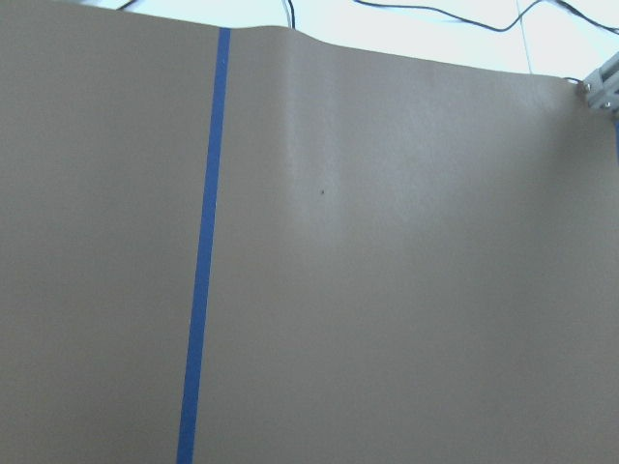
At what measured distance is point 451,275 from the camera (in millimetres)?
368

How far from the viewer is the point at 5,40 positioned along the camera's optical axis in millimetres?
359

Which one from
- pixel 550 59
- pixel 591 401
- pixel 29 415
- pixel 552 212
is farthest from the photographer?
pixel 550 59

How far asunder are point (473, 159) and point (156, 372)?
32.0 centimetres

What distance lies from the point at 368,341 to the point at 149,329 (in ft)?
0.515

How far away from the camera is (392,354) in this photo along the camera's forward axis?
337 mm

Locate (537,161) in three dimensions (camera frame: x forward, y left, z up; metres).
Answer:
(0.425, -0.216, 0.068)

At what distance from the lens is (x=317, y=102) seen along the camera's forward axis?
0.399m

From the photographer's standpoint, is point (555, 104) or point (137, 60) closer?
point (137, 60)

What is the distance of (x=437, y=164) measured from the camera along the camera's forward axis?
402mm

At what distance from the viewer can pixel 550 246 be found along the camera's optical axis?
397 millimetres

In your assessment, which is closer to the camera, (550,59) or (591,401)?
(591,401)

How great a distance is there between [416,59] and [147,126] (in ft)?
0.856

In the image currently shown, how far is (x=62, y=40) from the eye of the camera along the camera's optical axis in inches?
14.52

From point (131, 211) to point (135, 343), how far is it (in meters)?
0.097

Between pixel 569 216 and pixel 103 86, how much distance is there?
1.383 ft

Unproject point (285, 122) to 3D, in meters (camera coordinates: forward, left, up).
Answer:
(0.385, 0.020, 0.096)

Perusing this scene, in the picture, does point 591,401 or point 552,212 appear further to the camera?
point 552,212

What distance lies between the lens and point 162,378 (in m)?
0.300

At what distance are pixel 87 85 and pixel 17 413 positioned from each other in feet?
0.806

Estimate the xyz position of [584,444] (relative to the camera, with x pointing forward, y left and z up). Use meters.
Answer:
(0.342, -0.211, -0.162)

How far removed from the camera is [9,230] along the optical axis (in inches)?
12.29

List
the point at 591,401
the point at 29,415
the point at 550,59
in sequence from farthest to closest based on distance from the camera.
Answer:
the point at 550,59, the point at 591,401, the point at 29,415
